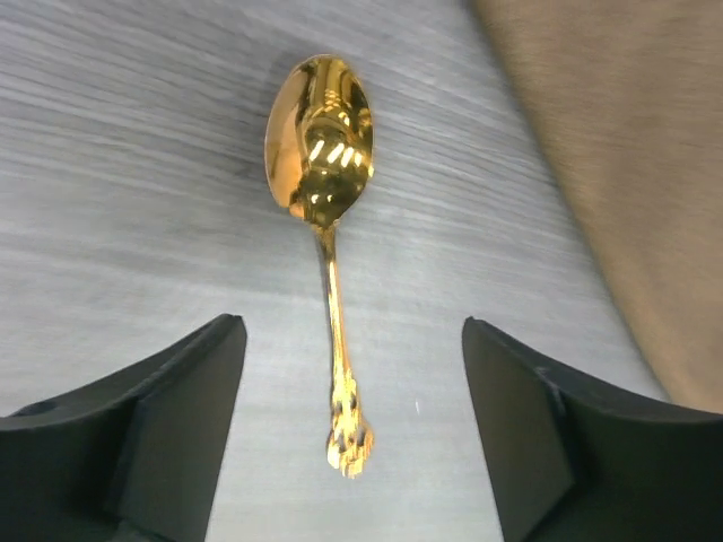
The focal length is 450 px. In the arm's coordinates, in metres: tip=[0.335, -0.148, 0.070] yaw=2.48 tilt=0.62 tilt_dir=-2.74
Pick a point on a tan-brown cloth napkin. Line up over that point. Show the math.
Tan-brown cloth napkin: pixel (616, 78)
Where the gripper would land: (314, 276)
Offset right in the image ≈ 0.144 m
Offset up in the image ≈ 0.085 m
Image right, in the arm's axes = (cos(yaw), sin(yaw)) = (cos(2.48), sin(2.48)) = (-0.789, 0.614)
Image up, in the arm's axes = (-sin(yaw), cos(yaw)) = (-0.614, -0.789)
Move = offset right · image right + offset up · image up = 0.144 · (-0.789, 0.614) + 0.085 · (-0.614, -0.789) = (-0.166, 0.021) m
Target = tip + move = (0.335, -0.148) + (-0.166, 0.021) = (0.169, -0.127) m
Distance to move = √((-0.166)² + 0.021²) = 0.167 m
Already lined up (within 0.02 m)? 0.167 ≥ 0.02, so no
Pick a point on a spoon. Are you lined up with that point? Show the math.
Spoon: pixel (318, 149)
Where the gripper would land: (314, 276)
Offset right in the image ≈ -0.004 m
Offset up in the image ≈ 0.056 m
Image right, in the arm's axes = (cos(yaw), sin(yaw)) = (cos(2.48), sin(2.48)) = (-0.789, 0.614)
Image up, in the arm's axes = (-sin(yaw), cos(yaw)) = (-0.614, -0.789)
Move = offset right · image right + offset up · image up = -0.004 · (-0.789, 0.614) + 0.056 · (-0.614, -0.789) = (-0.031, -0.047) m
Target = tip + move = (0.335, -0.148) + (-0.031, -0.047) = (0.304, -0.195) m
Distance to move = √((-0.031)² + (-0.047)²) = 0.056 m
Lined up (within 0.02 m)? 0.056 ≥ 0.02, so no
